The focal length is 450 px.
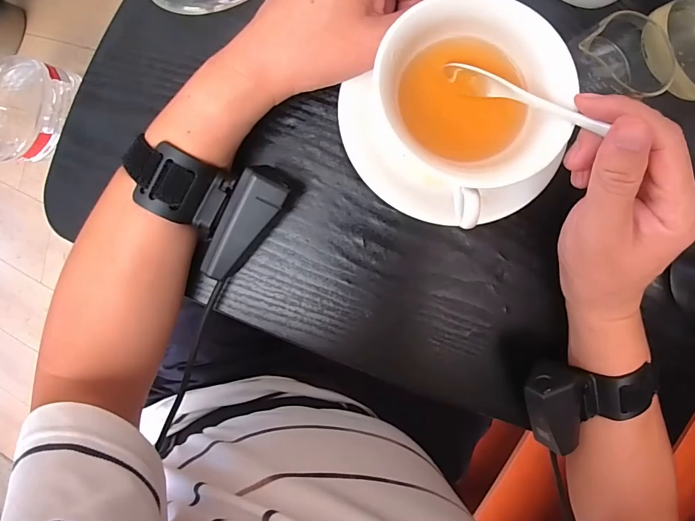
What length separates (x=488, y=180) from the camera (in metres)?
0.201

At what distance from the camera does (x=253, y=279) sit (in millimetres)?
294

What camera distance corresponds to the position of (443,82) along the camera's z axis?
0.761ft

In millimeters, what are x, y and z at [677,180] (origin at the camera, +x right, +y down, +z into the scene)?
(144, -42, 159)

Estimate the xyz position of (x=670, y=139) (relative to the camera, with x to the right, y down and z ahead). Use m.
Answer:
(0.137, -0.060, 0.154)

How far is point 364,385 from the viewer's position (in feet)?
1.386

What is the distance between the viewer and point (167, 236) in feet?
0.791

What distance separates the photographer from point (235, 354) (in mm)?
423

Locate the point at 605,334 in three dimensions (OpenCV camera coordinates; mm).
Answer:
(149, 41, 225)

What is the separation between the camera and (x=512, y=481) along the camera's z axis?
2.429ft

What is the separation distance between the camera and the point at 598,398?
0.802 feet

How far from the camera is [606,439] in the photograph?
0.255m
